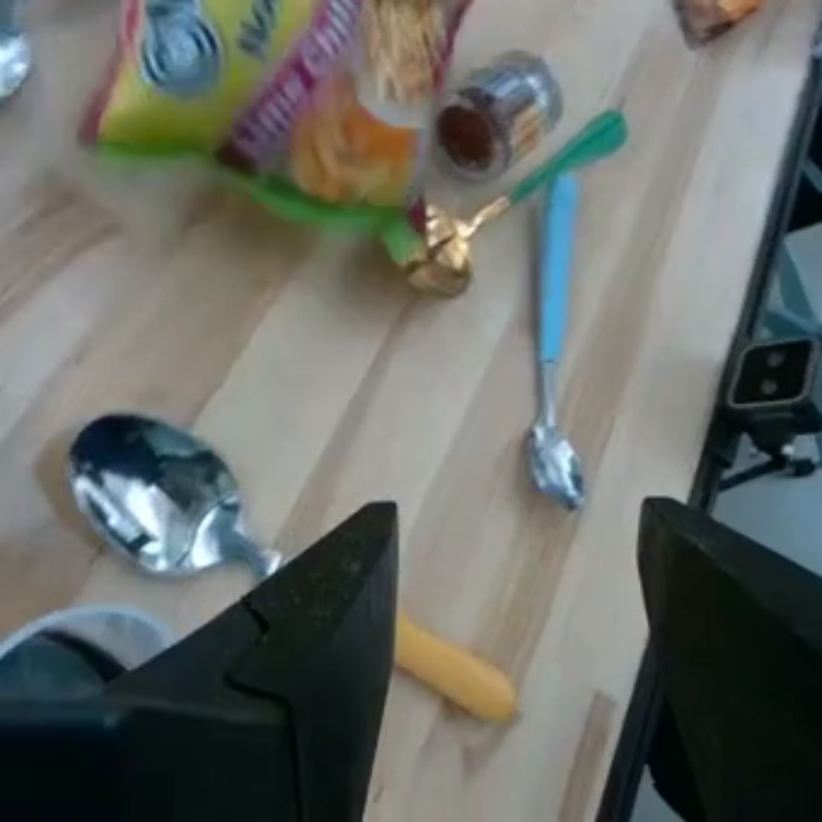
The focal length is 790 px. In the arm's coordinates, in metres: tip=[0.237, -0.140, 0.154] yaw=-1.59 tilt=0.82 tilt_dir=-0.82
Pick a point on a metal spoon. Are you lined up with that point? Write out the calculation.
Metal spoon: pixel (554, 460)
Spot straight below the gripper: (167, 538)
Gap right in the image: about 0.157 m
Gap up in the image: about 0.032 m
Image right, in the arm's axes = (cos(yaw), sin(yaw)) = (cos(-1.59), sin(-1.59)) = (-0.019, -1.000)
Image up, in the arm's axes = (-sin(yaw), cos(yaw)) = (1.000, -0.019)
Move = gap right * image right + gap up * image up = 0.157 * (-0.019, -1.000) + 0.032 * (1.000, -0.019) = (0.029, -0.158) m
Target = tip + move = (0.237, -0.140) + (0.029, -0.158) = (0.266, -0.298) m
Length of the move = sqrt(0.029^2 + (-0.158)^2) = 0.161 m
Lined up (within 0.02 m)? 0.161 >= 0.02, so no
